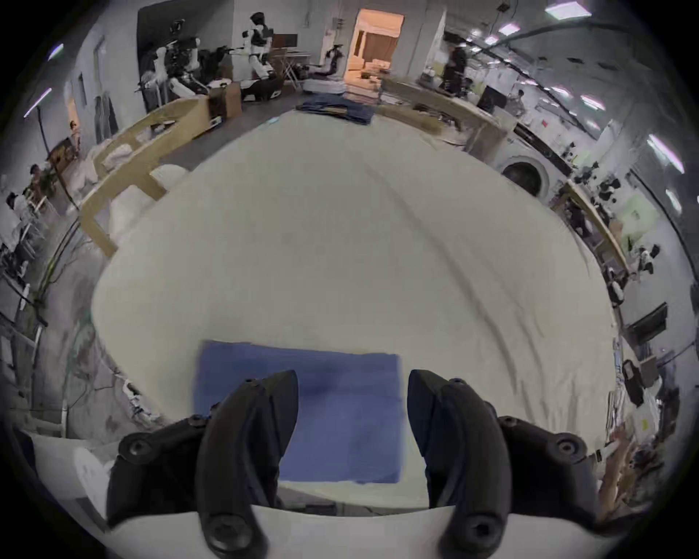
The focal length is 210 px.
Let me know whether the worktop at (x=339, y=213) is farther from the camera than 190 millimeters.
yes
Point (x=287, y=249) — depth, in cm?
30.1 centimeters
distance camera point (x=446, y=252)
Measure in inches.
14.3 inches
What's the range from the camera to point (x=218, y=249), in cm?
27.8 centimeters
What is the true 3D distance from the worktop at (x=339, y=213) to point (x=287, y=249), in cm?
12.0 centimeters
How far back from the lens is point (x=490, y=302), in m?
0.328 meters
